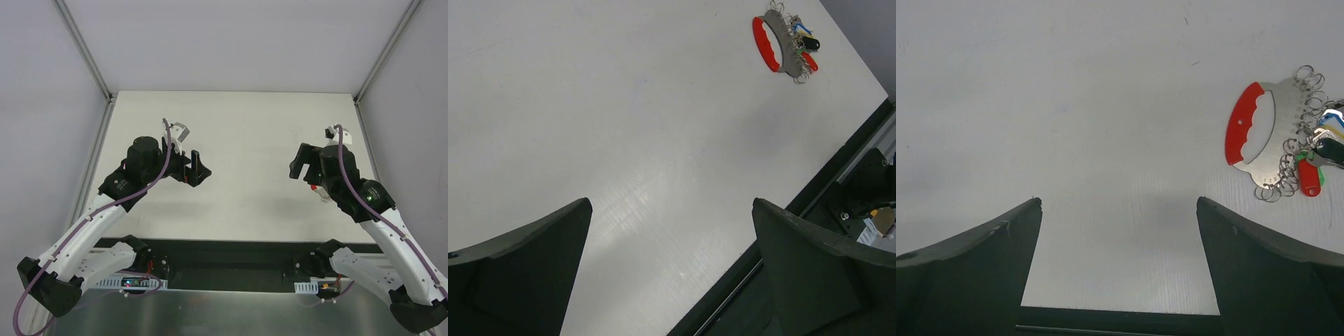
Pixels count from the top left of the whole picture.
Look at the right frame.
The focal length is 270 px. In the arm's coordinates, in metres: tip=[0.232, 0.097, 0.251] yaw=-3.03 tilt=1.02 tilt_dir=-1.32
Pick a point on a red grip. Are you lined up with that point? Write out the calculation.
Red grip: pixel (1244, 124)
Where the gripper would land, going straight down: (1160, 204)
Offset right in the picture ≈ 0.113 m
Offset up in the picture ≈ 0.104 m
Picture right, in the arm's axes = (cos(yaw), sin(yaw)) = (cos(-3.03), sin(-3.03)) = (-0.994, -0.111)
Picture up, in the arm's axes = (-sin(yaw), cos(yaw)) = (0.111, -0.994)
Move = offset right * picture right + offset up * picture up = 0.113 * (-0.994, -0.111) + 0.104 * (0.111, -0.994) = (-0.101, -0.116) m
New position = tip + move = (0.232, 0.097) + (-0.101, -0.116) = (0.131, -0.019) m
Length of the move = sqrt((-0.101)^2 + (-0.116)^2) = 0.154 m
Lined up (within 0.02 m)? 0.154 >= 0.02, so no
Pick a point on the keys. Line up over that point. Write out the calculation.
Keys: pixel (1322, 148)
Where the gripper would land, going straight down: (1160, 204)
Offset right in the picture ≈ 0.201 m
Offset up in the picture ≈ 0.068 m
Picture right, in the arm's axes = (cos(yaw), sin(yaw)) = (cos(-3.03), sin(-3.03)) = (-0.994, -0.111)
Picture up, in the arm's axes = (-sin(yaw), cos(yaw)) = (0.111, -0.994)
Move = offset right * picture right + offset up * picture up = 0.201 * (-0.994, -0.111) + 0.068 * (0.111, -0.994) = (-0.192, -0.090) m
New position = tip + move = (0.232, 0.097) + (-0.192, -0.090) = (0.040, 0.007) m
Length of the move = sqrt((-0.192)^2 + (-0.090)^2) = 0.212 m
Lined up before the move (within 0.02 m)? 0.212 >= 0.02, so no
